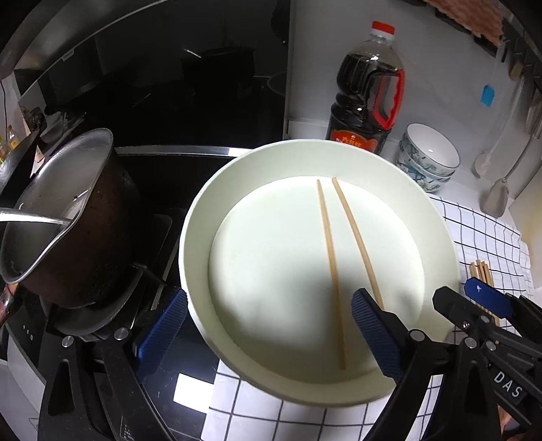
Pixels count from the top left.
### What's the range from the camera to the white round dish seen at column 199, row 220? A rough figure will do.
Around 21 centimetres

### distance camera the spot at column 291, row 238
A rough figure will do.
Around 25 centimetres

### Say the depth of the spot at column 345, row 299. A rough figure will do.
Around 21 centimetres

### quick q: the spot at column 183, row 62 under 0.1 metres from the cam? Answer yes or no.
No

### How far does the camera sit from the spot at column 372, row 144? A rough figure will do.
Around 28 centimetres

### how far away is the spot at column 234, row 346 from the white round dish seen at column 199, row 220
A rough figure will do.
Around 12 centimetres

